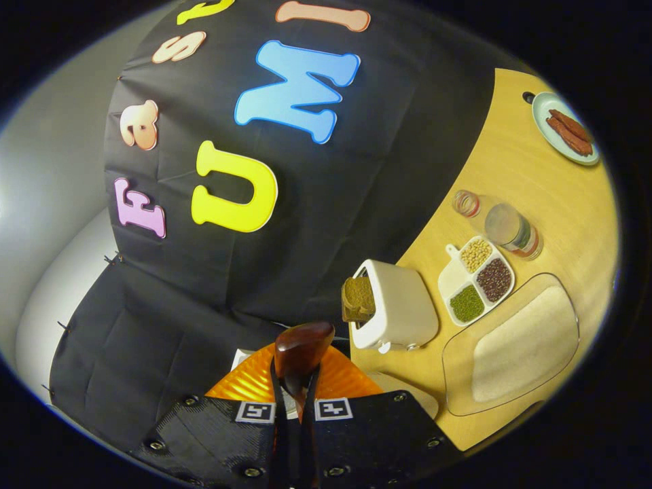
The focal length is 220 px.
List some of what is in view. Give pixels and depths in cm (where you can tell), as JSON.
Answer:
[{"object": "white toaster", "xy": [399, 305], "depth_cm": 41.4}, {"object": "wooden spoon", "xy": [301, 346], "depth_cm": 8.5}, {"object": "clear rice container", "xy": [517, 343]}]

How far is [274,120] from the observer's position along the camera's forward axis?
540 mm

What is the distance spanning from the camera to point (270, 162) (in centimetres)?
62.8

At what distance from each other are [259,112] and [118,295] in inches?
50.24

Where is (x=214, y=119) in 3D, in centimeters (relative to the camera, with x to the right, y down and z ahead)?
(-33.6, -46.3, 53.4)

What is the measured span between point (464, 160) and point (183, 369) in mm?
1527

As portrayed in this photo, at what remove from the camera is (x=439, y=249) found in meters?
0.531

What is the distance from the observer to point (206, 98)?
479mm

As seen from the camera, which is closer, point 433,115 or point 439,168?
point 433,115

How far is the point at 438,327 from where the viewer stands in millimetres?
431

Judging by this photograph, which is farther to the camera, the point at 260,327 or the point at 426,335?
the point at 260,327

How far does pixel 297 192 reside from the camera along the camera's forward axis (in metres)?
0.691

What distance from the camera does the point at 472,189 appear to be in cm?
45.2

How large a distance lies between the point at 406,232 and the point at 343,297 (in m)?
0.398

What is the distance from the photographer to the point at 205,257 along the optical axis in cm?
79.2

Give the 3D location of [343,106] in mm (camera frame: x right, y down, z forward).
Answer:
(66, -436, 501)

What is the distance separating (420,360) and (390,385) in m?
0.115

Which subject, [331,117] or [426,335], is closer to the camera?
[426,335]
